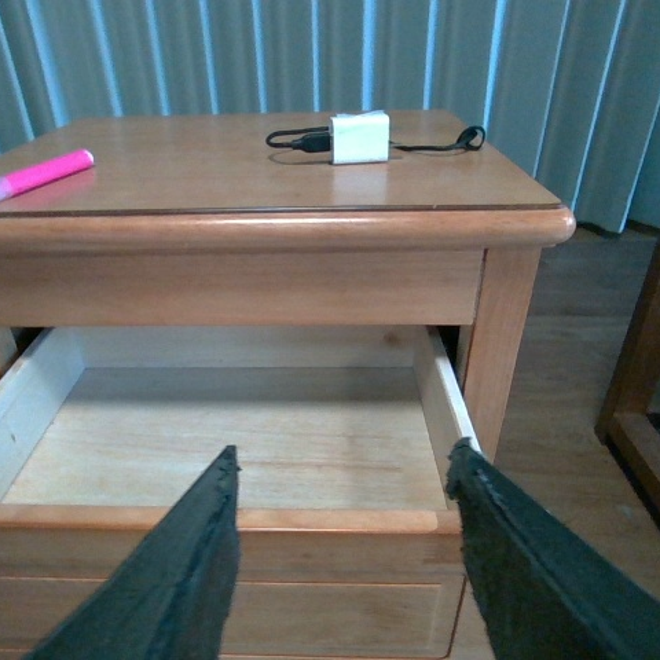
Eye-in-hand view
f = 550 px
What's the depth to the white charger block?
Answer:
0.442 m
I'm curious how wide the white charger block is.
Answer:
0.046 m
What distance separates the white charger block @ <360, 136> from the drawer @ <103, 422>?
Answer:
0.331 m
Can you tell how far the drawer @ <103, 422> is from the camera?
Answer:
0.488 m
